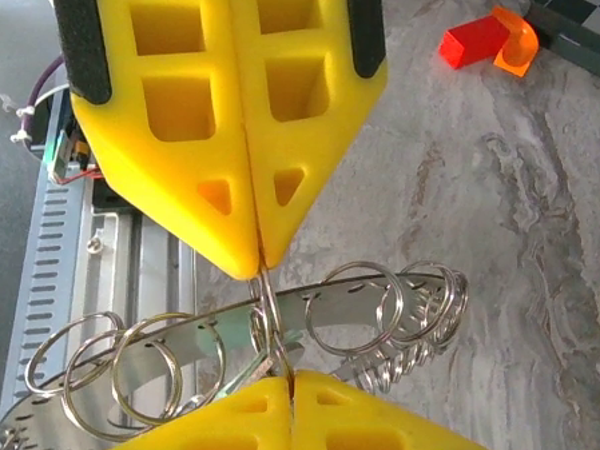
Q1. How far apart are point <215, 35> and point <557, 441> in real space, point to point? I need it in inches. Tell me briefly.
A1. roughly 14.7 inches

Q2. In terms of distance to the camera, which is greater: point <569, 90> or point <205, 150>? Tell me briefly.
A2. Point <569, 90> lies farther out.

Q3. Which is closer to the camera if you compare point <215, 35> and point <475, 214>? Tell me briefly.
A3. Point <215, 35> is closest.

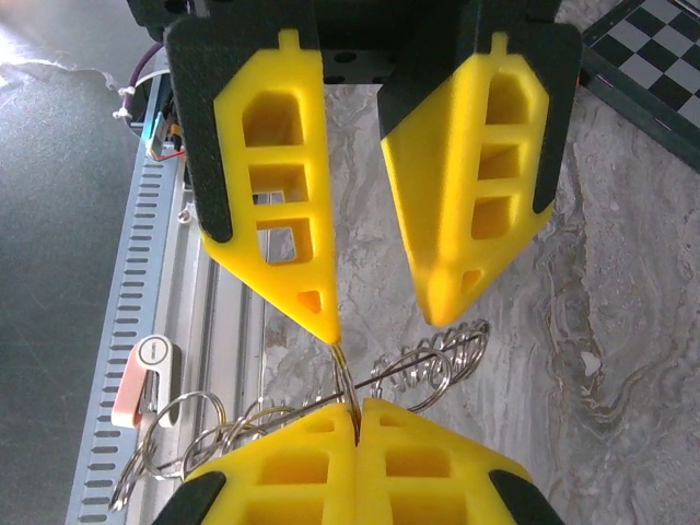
Q4. How far apart are point <94, 403> and point <427, 401> in real space, point to point? I need it in inches. Tell me briefly.
A4. roughly 10.2 inches

Q5. In terms of distance to the camera, which is greater: point <510, 207> or point <427, 401>? Tell me briefly.
A5. Point <427, 401> lies farther out.

Q6. Which is closer to the camera if you compare point <328, 298> and point <388, 95>? Tell me briefly.
A6. Point <328, 298> is closest.

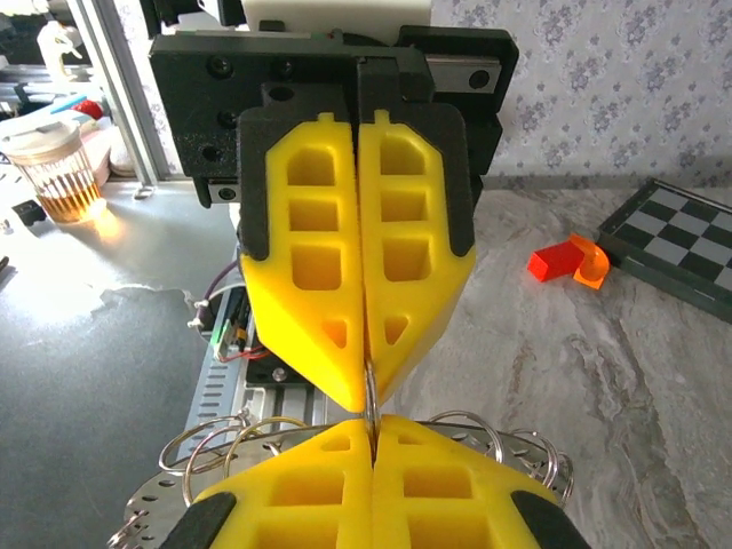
Q7. How far apart are point <299, 126> and point <517, 366> in real space, point to point? I need it in inches. Tell me briefly.
A7. roughly 16.5 inches

Q8. In terms of distance to the camera, which is greater: point <517, 366> or point <299, 126>? Tell me briefly.
A8. Point <517, 366> lies farther out.

Q9. Which is closer to the camera if you compare point <411, 213> and point <706, 456>? Tell me briefly.
A9. Point <411, 213> is closest.

